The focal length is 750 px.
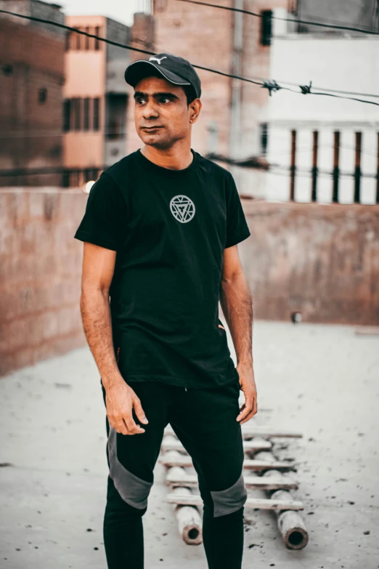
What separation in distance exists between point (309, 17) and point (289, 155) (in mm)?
6891

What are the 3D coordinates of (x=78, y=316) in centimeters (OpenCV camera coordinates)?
(-135, 39, 910)

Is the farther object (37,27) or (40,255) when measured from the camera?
(37,27)

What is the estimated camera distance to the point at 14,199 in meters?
7.37

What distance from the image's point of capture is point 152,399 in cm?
248

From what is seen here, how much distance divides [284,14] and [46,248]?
30.0ft

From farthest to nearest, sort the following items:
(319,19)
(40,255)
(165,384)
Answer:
(319,19) > (40,255) > (165,384)

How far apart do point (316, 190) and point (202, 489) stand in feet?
38.4

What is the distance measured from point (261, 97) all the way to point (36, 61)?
8184 mm

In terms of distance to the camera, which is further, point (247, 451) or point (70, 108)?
point (70, 108)

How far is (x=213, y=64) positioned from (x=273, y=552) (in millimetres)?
18433

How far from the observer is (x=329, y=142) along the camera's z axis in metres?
13.8

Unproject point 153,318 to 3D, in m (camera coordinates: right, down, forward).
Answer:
(-0.12, 0.11, 2.49)

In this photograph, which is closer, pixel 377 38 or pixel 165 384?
pixel 165 384

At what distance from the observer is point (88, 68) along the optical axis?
101 feet

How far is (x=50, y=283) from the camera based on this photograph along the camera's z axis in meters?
8.29

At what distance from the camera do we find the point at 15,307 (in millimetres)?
7551

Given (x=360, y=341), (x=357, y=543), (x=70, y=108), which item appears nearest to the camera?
(x=357, y=543)

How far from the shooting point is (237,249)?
2.89 metres

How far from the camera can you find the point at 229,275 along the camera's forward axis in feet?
9.29

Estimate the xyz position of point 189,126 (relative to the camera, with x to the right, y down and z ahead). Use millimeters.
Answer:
(1, -566, 2695)

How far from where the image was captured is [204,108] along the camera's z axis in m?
20.1

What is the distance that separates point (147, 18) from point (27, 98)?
5.57 m
